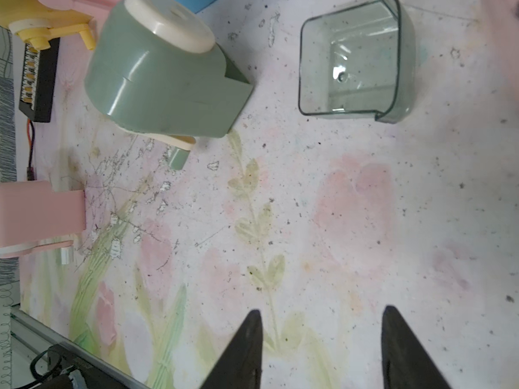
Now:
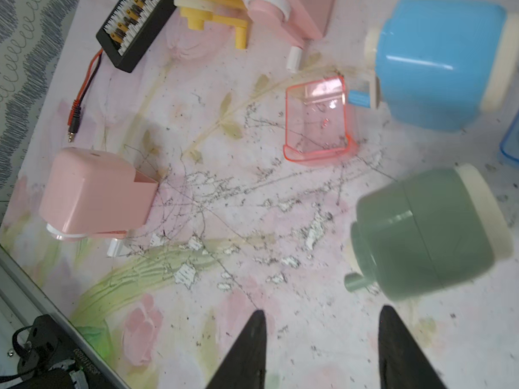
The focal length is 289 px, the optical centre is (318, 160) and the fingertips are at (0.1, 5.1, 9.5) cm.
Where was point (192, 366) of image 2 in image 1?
[138, 318]
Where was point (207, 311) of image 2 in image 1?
[134, 266]
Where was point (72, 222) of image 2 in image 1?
[1, 236]
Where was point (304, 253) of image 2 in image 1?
[170, 173]
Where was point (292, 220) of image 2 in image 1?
[156, 153]
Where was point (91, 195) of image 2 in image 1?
[9, 210]
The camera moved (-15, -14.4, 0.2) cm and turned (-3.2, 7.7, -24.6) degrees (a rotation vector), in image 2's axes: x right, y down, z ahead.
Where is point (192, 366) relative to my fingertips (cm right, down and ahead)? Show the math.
Match in image 1: (138, 318)
Lens distortion: small
With the camera's turn undone = (138, 318) rotated by (3.2, -7.7, 24.6) degrees = (31, 210)
Shift in x = 31 - 192 = -161 px
Pixels from centre = 31 - 318 = -287 px
Depth = (focal length * move right - pixels from centre * move ahead) / shift = (289 * (-15) - (-287) * 0.2) / (-161) = (-4335 - (-57.4)) / (-161) = -4277.6 / (-161) = 26.6 cm
Right of the camera ~ -11.6 cm
Down from the camera ~ 17.7 cm
From the fingertips = (right, down, depth) - fingertips = (-11.6, 17.7, 26.6) - (0.1, 5.1, 9.5) = (-11.7, 12.6, 17.1) cm
Would closing now pinch that exact spot? no
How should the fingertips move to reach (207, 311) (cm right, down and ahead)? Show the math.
Match in image 1: (134, 266)
Lens distortion: small
With the camera's turn undone = (134, 266) rotated by (3.2, -7.7, 24.6) degrees = (49, 156)
Shift in x = 49 - 207 = -158 px
Pixels from centre = 49 - 318 = -269 px
Depth = (focal length * move right - pixels from centre * move ahead) / shift = (289 * (-15) - (-269) * 0.2) / (-158) = (-4335 - (-53.8)) / (-158) = -4281.2 / (-158) = 27.1 cm
Right of the camera ~ -10.4 cm
Down from the camera ~ 13.3 cm
From the fingertips = (right, down, depth) - fingertips = (-10.4, 13.3, 27.1) - (0.1, 5.1, 9.5) = (-10.5, 8.2, 17.6) cm
Would closing now pinch that exact spot? no
